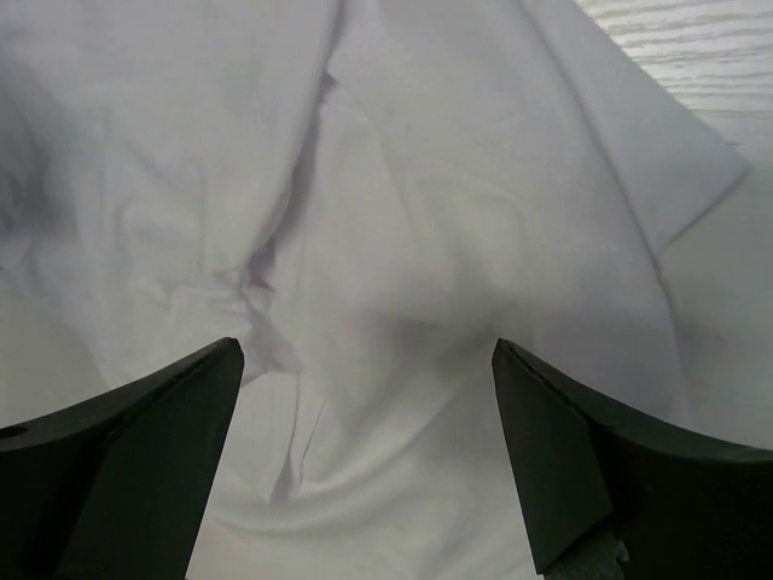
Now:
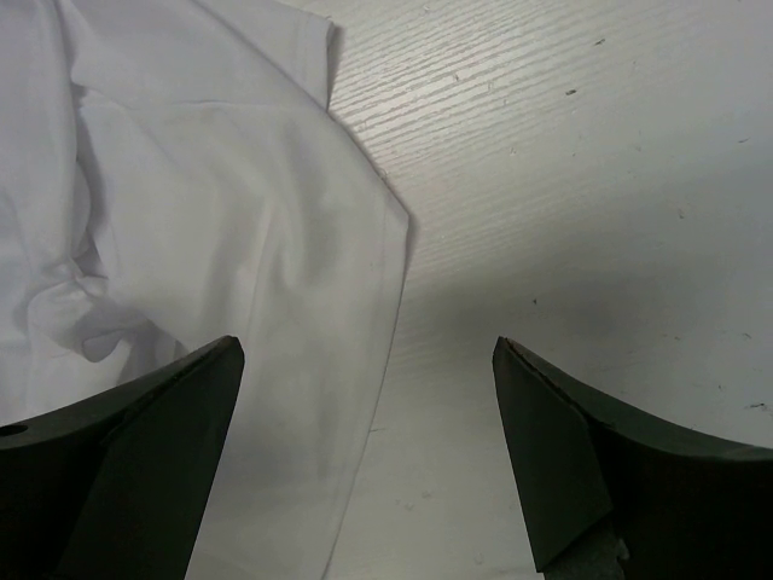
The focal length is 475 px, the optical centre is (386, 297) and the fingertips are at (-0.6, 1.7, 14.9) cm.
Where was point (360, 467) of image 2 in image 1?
out of view
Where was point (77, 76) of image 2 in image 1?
[336, 69]
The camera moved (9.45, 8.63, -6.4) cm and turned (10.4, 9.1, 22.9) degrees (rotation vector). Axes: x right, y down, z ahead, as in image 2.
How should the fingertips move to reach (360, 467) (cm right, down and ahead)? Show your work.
Match in image 1: out of view, so can't triangulate
Depth by eye ≈ 29.4 cm
Right of the camera = (x − centre x) × depth / focal length = (360 − 386) × 29.4 / 475 = -1.6 cm
Down from the camera = (y − centre y) × depth / focal length = (467 − 297) × 29.4 / 475 = 10.5 cm
Offset = (right, down, depth) − fingertips = (-1.6, 10.5, 29.4) − (-0.6, 1.7, 14.9) = (-1.0, 8.8, 14.5) cm
Between the fingers? no
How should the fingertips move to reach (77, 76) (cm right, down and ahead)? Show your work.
Match in image 1: (336, 69)
Lens distortion: small
Without the rotation = (336, 69) rotated by (-10.4, -9.1, -22.9) degrees = (198, 209)
Parallax in y = 209 − 76 = 133 px
Pixels from centre = 209 − 297 = -88 px
Depth = (focal length × move down − pixels from centre × move ahead) / parallax = (475 × 8.63 − (-88) × (-6.4)) / 133 = (4099.25 − 563.2) / 133 = 3536.05 / 133 = 26.6 cm
Right of the camera ≈ -17.6 cm
Down from the camera ≈ -12.6 cm
Offset = (right, down, depth) − fingertips = (-17.6, -12.6, 26.6) − (-0.6, 1.7, 14.9) = (-17.0, -14.3, 11.7) cm
Between the fingers? no
